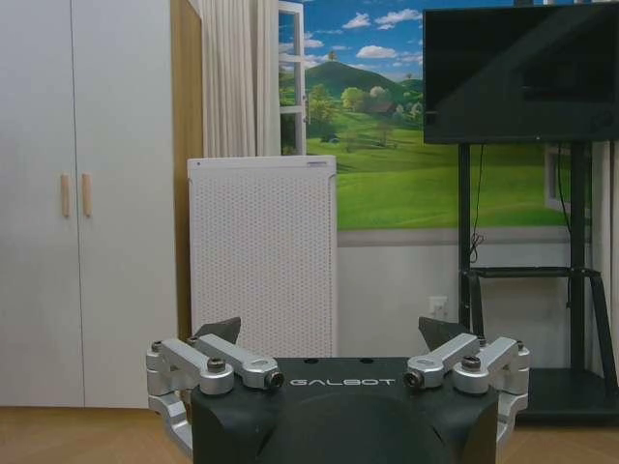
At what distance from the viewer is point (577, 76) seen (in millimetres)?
1297

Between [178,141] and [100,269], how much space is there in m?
0.484

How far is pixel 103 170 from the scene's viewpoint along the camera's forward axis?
110.3 centimetres

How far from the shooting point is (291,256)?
1.139 meters

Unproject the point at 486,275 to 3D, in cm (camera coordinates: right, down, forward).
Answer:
(71.9, 18.0, 135.4)

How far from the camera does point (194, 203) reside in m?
1.141

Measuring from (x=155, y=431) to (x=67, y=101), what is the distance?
3.837 feet

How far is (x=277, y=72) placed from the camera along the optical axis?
1480 millimetres

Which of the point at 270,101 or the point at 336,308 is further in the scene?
the point at 270,101

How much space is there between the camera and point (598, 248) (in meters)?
1.433

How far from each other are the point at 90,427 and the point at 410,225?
4.850 ft

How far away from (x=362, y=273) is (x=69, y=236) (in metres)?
1.123

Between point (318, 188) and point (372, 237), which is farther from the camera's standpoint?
point (372, 237)

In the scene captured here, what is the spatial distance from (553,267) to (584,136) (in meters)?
0.533

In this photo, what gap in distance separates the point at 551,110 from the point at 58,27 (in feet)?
5.610

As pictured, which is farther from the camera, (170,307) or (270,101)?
(270,101)

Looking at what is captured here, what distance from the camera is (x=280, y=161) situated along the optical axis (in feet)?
3.733

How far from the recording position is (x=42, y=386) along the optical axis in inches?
45.82

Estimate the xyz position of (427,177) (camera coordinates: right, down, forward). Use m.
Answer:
(0.557, -0.226, 1.531)

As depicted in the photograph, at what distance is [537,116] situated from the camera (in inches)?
51.55

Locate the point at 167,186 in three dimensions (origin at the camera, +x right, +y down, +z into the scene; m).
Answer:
(-0.414, -0.136, 1.106)
